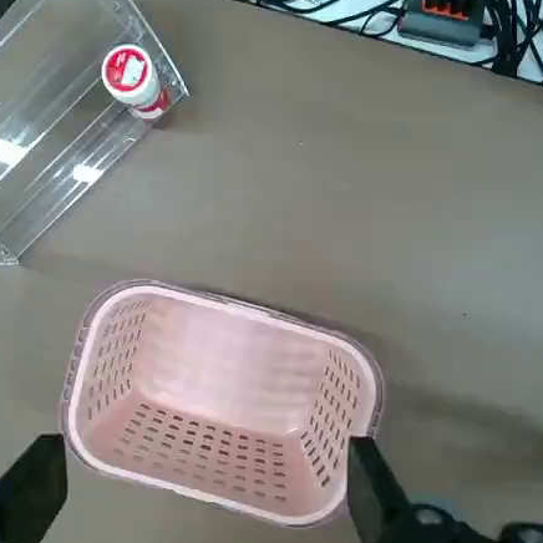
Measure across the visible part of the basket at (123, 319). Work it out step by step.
Actual size ≈ 20.2 cm
Edge pixels: (193, 497), (249, 304)
Size in pixels = √((249 − 193)² + (497 − 304)²) = 201 px
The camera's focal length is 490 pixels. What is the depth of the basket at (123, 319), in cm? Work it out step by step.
Distance = focal length × actual size / size in pixels = 490 × 20.2 / 201 = 49.2 cm
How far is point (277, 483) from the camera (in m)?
0.527
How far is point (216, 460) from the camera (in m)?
0.547
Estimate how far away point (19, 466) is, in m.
0.118
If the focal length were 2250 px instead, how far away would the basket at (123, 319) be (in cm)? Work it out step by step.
Distance = focal length × actual size / size in pixels = 2250 × 20.2 / 201 = 226.1 cm
